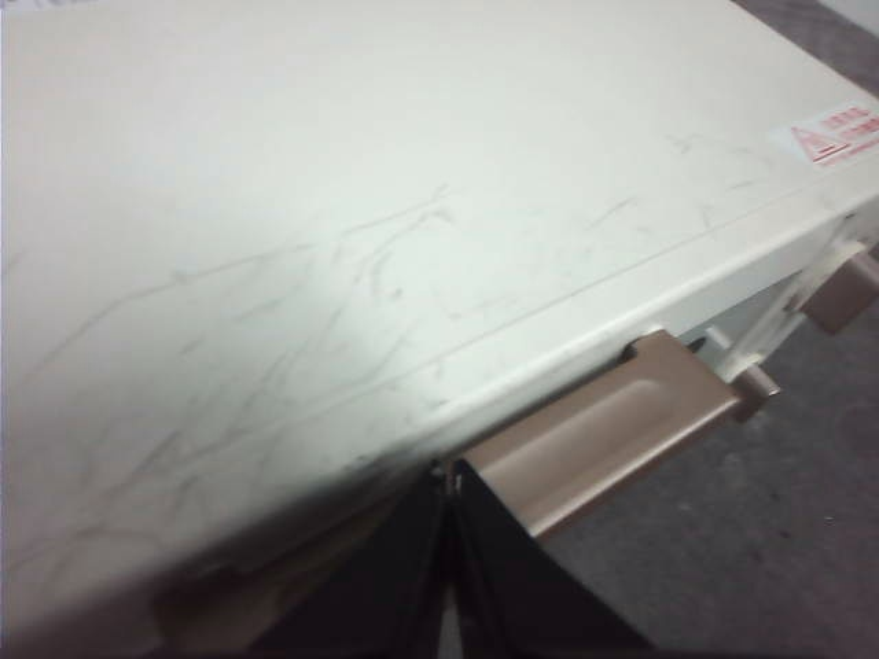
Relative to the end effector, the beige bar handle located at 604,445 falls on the right.
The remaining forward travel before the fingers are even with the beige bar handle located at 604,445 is 1.7 cm.
